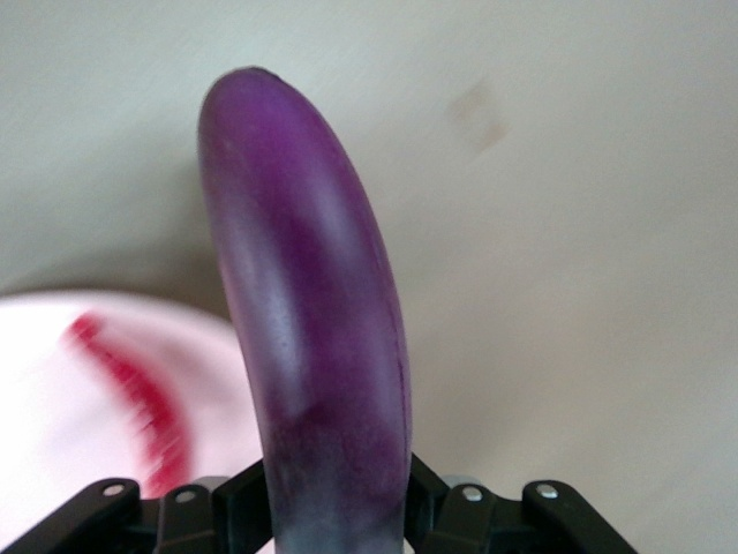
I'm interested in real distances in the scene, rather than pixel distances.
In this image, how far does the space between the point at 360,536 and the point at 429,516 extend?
1.7cm

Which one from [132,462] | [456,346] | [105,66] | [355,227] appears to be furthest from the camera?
[456,346]

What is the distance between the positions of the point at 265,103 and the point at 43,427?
0.174 m

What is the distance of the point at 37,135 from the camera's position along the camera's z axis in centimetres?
16.2

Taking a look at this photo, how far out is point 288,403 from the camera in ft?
0.325

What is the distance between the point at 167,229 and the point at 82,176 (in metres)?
0.035

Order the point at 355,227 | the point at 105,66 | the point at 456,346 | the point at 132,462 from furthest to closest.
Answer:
1. the point at 456,346
2. the point at 132,462
3. the point at 105,66
4. the point at 355,227

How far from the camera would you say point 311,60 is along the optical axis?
0.184 meters

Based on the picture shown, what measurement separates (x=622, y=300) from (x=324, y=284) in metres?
0.236

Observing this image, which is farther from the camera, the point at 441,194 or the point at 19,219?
the point at 441,194

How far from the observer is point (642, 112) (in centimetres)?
23.8

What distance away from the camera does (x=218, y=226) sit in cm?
10.1

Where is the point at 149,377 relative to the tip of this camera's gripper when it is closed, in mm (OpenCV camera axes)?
(-86, -21, 27)

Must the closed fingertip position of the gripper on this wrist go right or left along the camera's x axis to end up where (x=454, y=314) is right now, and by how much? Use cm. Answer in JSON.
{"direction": "right", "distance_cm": 5.4}

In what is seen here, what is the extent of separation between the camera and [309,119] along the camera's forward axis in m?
0.100

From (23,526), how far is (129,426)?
0.061m

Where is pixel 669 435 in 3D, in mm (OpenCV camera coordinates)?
(209, 108, 312)

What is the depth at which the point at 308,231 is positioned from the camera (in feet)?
0.304

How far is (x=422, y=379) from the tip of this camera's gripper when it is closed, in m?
0.084

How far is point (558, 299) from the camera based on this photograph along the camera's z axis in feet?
0.829

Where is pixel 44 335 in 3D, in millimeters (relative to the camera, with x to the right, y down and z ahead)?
(-128, 21, 172)

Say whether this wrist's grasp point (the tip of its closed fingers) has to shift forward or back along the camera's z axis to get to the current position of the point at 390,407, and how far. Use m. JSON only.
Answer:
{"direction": "back", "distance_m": 0.061}

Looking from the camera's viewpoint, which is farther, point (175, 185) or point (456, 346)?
point (456, 346)

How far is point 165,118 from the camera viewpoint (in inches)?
6.83

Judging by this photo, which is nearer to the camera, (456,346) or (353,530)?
(353,530)

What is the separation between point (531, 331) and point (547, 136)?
0.346 feet

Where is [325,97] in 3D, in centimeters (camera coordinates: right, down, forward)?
(-2.0, -7.8, 18.9)
